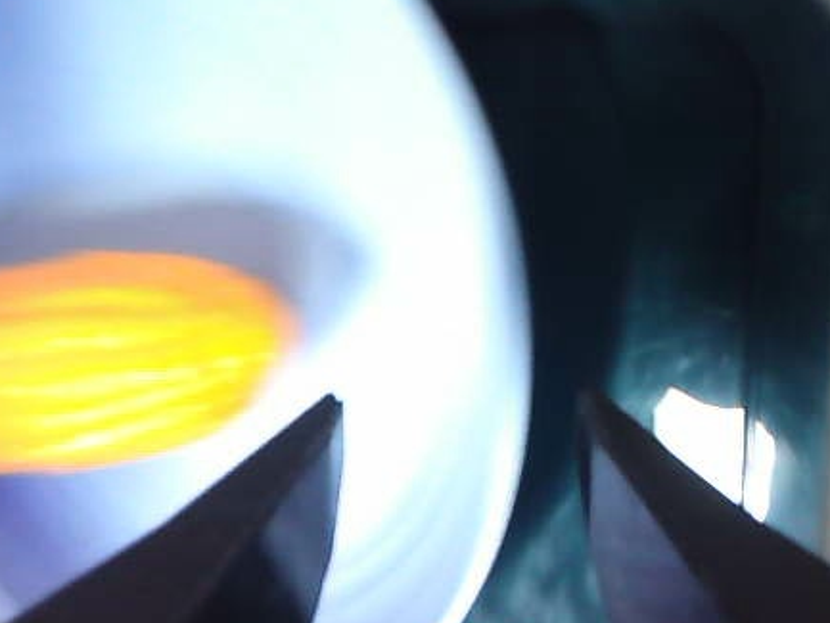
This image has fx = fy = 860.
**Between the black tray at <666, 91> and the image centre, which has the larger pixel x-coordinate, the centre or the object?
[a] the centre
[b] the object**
[b] the object

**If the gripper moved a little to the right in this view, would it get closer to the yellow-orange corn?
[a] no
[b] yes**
[a] no

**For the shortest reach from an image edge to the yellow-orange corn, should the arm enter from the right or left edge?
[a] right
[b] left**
[b] left

